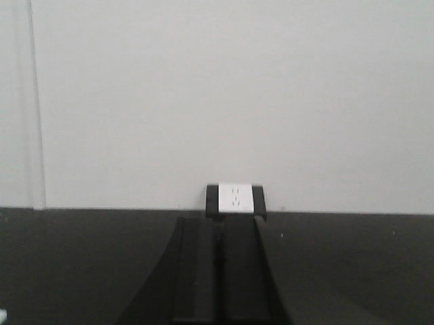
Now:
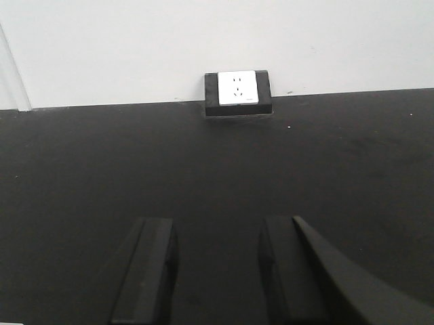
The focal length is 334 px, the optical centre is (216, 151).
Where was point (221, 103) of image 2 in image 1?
[220, 210]
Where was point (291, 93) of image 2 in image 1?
[285, 208]
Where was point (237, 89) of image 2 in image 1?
[235, 198]
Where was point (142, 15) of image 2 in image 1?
[159, 134]
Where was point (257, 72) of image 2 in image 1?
[253, 186]
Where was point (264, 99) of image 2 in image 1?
[259, 210]
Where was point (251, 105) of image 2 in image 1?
[247, 214]
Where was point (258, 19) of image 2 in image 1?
[255, 143]
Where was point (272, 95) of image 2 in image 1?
[267, 208]
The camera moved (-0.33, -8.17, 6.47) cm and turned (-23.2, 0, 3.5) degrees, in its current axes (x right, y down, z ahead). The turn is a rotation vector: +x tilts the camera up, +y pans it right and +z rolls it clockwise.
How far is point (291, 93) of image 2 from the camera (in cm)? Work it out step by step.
Match in image 1: (285, 208)
Lens distortion: small
With the camera's turn undone = (285, 208) rotated by (23.2, 0, -3.5) degrees = (285, 66)
Parallax in y = 66 - 93 = -27 px
Pixels from centre = 66 - 151 = -85 px
Depth = (focal length * move down - pixels from centre * move ahead) / parallax = (334 * (-8.17) - (-85) * 6.47) / (-27) = (-2728.78 - (-549.95)) / (-27) = -2178.83 / (-27) = 80.7 cm
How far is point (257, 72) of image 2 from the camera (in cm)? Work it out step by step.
Match in image 1: (253, 186)
Lens distortion: small
With the camera's turn undone = (253, 186) rotated by (23.2, 0, -3.5) degrees = (252, 45)
Parallax in y = 45 - 72 = -27 px
Pixels from centre = 45 - 151 = -106 px
Depth = (focal length * move down - pixels from centre * move ahead) / parallax = (334 * (-8.17) - (-106) * 6.47) / (-27) = (-2728.78 - (-685.82)) / (-27) = -2042.96 / (-27) = 75.7 cm
